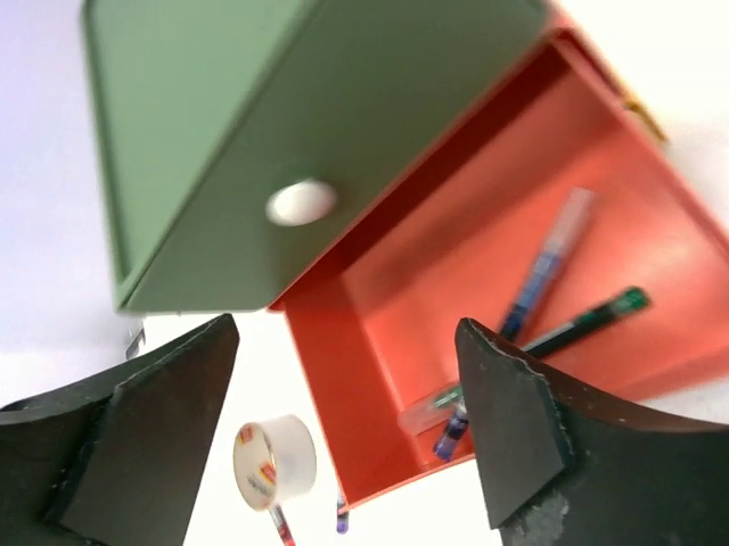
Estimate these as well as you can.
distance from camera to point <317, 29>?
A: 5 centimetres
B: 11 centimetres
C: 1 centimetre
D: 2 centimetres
B
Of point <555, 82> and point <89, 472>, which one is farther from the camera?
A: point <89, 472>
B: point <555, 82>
B
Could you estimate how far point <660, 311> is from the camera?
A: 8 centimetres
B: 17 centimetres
B
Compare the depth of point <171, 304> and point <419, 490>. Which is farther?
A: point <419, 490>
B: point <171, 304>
A
